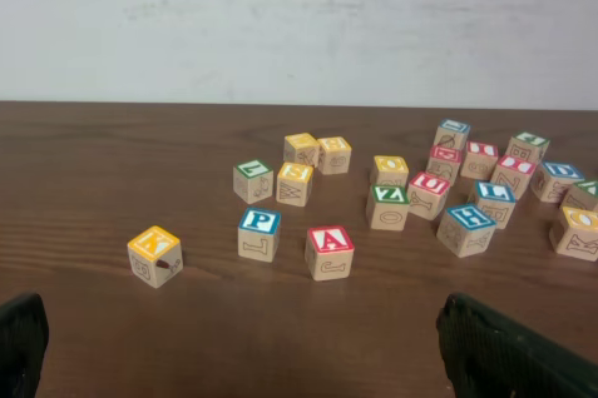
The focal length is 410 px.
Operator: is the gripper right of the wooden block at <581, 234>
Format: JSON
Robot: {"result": false}
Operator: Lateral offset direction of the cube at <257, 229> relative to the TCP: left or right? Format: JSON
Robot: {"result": "right"}
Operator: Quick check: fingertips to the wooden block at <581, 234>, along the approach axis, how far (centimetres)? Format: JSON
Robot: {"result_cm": 20.4}
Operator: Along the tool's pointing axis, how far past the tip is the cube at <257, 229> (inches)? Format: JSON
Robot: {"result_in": 8.0}
